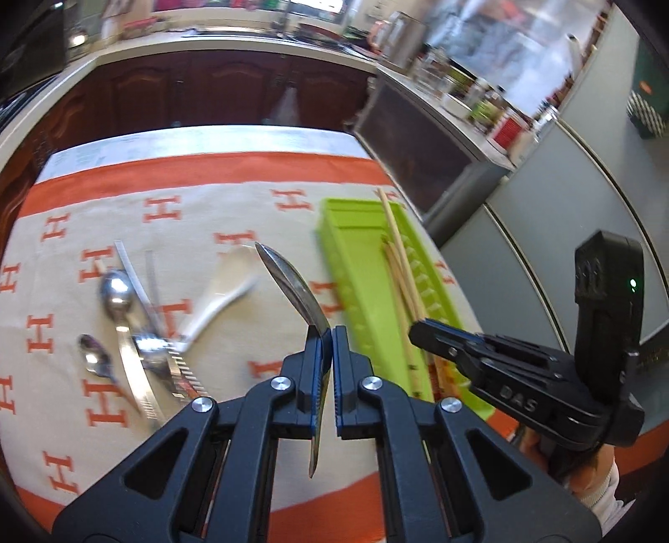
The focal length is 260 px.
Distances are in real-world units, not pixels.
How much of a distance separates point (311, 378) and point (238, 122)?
1.026 metres

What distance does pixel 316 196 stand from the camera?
0.361 metres

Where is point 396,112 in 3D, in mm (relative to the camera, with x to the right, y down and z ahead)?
(256, -557, 814)

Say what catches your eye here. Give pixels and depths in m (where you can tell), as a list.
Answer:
- white ceramic spoon [218,305]: 0.229 m
- orange-and-cream patterned tablecloth [234,176]: 0.334 m
- steel spoon [289,284]

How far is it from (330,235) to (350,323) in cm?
9.7

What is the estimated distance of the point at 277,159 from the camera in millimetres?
386

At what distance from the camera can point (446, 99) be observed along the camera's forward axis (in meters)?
0.667

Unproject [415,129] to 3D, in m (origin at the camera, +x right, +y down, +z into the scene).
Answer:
(0.300, -0.452, 0.759)

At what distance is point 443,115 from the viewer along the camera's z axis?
24.55 inches

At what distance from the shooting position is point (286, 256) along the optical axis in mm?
288

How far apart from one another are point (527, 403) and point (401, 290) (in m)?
0.232

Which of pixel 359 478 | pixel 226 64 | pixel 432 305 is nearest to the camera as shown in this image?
pixel 359 478

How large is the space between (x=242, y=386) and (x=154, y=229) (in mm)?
200

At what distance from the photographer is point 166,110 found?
66.4 cm

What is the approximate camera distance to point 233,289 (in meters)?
0.239

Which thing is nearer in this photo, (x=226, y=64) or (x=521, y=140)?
(x=521, y=140)

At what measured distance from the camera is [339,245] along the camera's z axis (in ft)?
0.858

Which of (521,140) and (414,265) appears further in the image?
(521,140)
